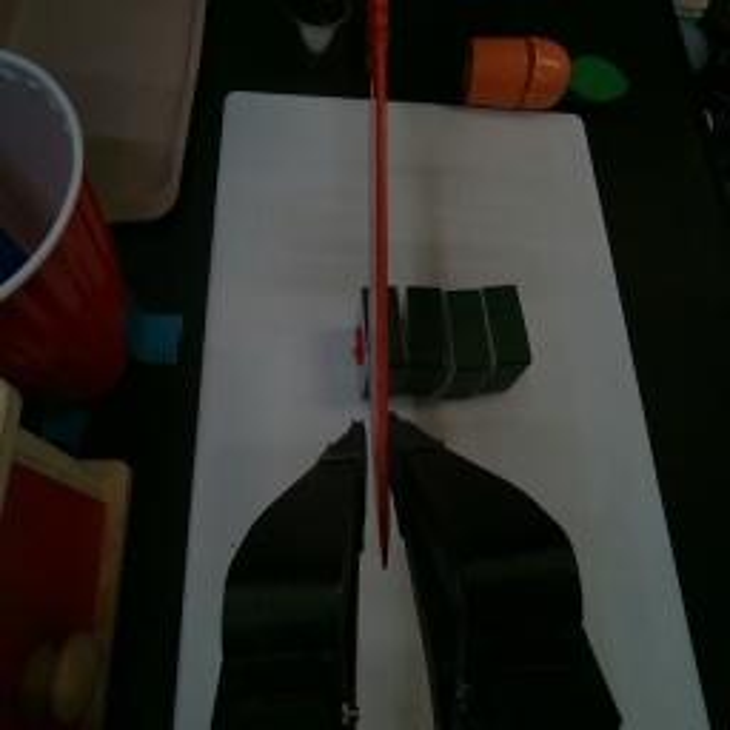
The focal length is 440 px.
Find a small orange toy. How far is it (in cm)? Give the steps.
Location: (514, 67)
Edges: (466, 74), (568, 74)
Span in the image = 568 − 466 = 102 px
Real span ≈ 7.6 cm
Depth = focal length × real span / span in the image = 440 × 7.6 / 102 = 32.8 cm
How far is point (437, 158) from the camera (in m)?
0.313
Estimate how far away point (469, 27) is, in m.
0.371
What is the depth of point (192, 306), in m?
0.268
